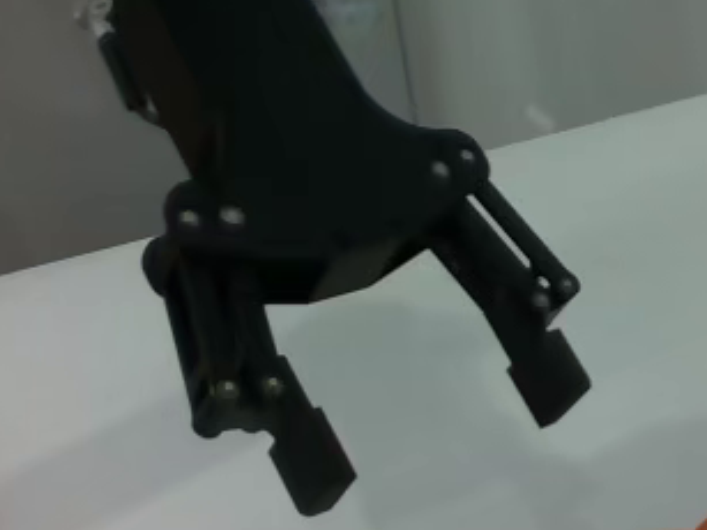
1. What's the as-the-crow-flies distance from the spot at pixel (x=459, y=362) to the spot at pixel (x=307, y=353)?
A) 13.0 centimeters
B) 23.3 centimeters
C) 7.2 centimeters
C
2. Can you tell me which is farther away, the spot at pixel (x=118, y=148) or the spot at pixel (x=505, y=464)?
A) the spot at pixel (x=505, y=464)
B) the spot at pixel (x=118, y=148)
B
3. Next: the spot at pixel (x=452, y=374) or the spot at pixel (x=535, y=81), which is closer to the camera?
A) the spot at pixel (x=452, y=374)
B) the spot at pixel (x=535, y=81)
A
4. In this image, is the spot at pixel (x=563, y=515) over 100 centimeters away from the camera?
A) Yes
B) No
B
5. Tell me the distance from the camera to the spot at pixel (x=459, y=362).
A) 61.2 centimeters
B) 28.9 centimeters
C) 13.7 centimeters
A
6. If I'm looking through this camera, how far away is the spot at pixel (x=307, y=353)?
A) 90.8 centimeters
B) 63.8 centimeters
B
